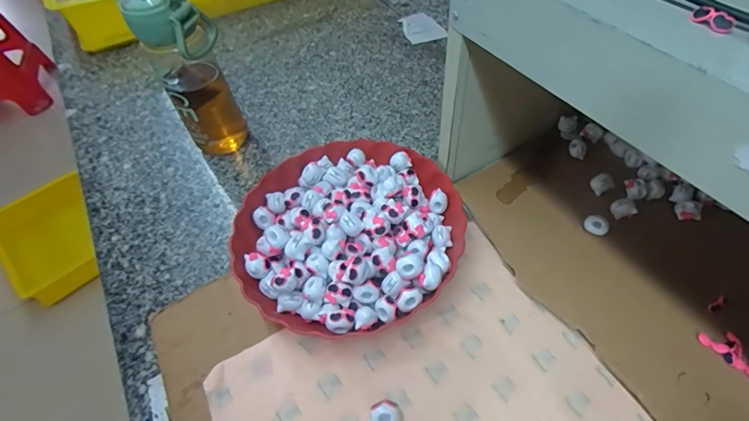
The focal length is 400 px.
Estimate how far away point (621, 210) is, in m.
0.461
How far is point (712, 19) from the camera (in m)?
0.226
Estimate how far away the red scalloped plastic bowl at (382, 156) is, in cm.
44.6
